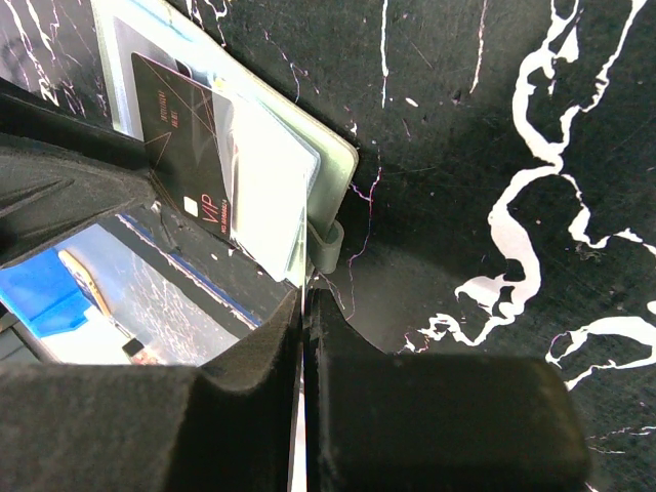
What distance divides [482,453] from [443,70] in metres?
0.11

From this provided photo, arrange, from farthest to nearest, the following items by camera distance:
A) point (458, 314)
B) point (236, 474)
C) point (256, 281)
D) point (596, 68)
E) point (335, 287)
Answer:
1. point (256, 281)
2. point (335, 287)
3. point (458, 314)
4. point (596, 68)
5. point (236, 474)

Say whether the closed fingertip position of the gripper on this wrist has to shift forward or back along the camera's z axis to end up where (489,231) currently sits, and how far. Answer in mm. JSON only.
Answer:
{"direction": "back", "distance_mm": 18}

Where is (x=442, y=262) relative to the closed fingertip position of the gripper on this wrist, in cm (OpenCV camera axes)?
(5.1, -1.2, 0.2)

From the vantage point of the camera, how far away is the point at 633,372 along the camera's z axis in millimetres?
126

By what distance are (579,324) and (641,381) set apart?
1.01 inches

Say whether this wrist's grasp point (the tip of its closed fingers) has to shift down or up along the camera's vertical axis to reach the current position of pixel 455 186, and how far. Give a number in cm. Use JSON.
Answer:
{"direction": "up", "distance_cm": 3.7}

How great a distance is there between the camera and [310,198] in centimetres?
16.6

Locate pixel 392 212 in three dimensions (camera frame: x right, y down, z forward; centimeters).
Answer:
(2.4, -1.4, 15.3)

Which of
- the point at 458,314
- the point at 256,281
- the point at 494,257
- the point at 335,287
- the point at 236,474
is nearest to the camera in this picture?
the point at 236,474

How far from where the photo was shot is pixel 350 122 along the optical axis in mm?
142

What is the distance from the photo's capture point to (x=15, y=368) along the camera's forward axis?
0.111 ft

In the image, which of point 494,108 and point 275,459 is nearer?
point 275,459

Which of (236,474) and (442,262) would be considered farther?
(442,262)

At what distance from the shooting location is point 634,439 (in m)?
0.14

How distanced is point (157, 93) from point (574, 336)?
190mm

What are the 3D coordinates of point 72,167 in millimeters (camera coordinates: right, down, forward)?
(-111, -36, 172)

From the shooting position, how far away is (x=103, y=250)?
501 mm

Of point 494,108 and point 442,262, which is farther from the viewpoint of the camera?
point 442,262

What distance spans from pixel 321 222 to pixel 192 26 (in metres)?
0.10

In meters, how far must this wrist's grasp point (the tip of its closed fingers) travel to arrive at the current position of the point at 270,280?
0.11

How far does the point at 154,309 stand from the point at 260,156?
413 mm

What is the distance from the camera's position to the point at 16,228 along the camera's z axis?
18.1 cm

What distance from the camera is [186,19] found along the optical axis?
0.533 feet

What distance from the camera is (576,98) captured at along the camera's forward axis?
0.10 m

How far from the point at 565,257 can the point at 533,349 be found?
0.04 metres

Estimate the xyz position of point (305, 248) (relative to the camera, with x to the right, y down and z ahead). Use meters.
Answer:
(-0.010, -0.001, 0.171)
